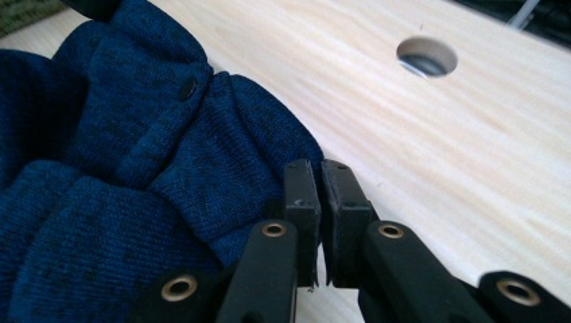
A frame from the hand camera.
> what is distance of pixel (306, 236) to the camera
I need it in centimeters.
Seen from the camera, pixel (306, 236) lies at a depth of 7.2 cm.
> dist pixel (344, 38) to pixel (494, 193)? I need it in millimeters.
A straight line from pixel (344, 38) to pixel (494, 193) would be 172 mm long.
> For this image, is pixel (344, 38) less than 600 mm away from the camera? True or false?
True
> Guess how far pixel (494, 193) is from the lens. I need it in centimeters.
Along the camera's viewing axis, pixel (494, 193) is 18.4 cm out.
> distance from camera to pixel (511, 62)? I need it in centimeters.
In camera coordinates, pixel (511, 62) has a depth of 24.3 cm.
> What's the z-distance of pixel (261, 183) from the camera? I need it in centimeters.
The estimated depth of pixel (261, 183) from the camera is 10.5 cm.
